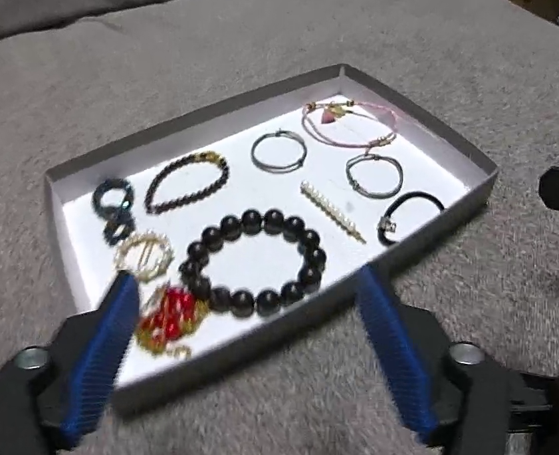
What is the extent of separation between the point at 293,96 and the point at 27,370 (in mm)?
338

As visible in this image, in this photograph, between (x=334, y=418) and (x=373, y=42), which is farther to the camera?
(x=373, y=42)

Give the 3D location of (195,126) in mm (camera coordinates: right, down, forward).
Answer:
(-69, -83, 327)

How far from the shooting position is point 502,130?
0.361 metres

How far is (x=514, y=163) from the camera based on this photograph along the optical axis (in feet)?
1.064

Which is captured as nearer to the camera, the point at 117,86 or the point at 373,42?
the point at 117,86

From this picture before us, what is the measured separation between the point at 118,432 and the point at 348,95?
13.56 inches

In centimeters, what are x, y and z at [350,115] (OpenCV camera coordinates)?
(6.7, -10.3, 36.8)

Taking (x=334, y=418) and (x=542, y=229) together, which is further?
(x=542, y=229)

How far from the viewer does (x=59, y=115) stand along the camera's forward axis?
37.7 cm

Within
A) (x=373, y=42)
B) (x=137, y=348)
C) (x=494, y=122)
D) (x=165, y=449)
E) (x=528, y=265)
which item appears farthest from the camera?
(x=373, y=42)

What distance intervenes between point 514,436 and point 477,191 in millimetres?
164

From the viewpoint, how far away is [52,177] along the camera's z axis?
0.918ft

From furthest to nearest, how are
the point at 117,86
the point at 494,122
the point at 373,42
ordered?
1. the point at 373,42
2. the point at 117,86
3. the point at 494,122

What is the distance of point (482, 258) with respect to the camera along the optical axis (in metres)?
0.258

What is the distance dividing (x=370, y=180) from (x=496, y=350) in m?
0.161

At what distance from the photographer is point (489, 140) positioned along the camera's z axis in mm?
349

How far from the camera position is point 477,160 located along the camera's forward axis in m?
0.289

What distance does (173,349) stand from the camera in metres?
0.221

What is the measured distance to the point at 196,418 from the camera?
19.4cm

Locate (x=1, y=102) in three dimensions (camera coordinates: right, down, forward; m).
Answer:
(-0.336, -0.142, 0.395)

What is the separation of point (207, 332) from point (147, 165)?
158mm

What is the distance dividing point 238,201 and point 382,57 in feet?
0.970
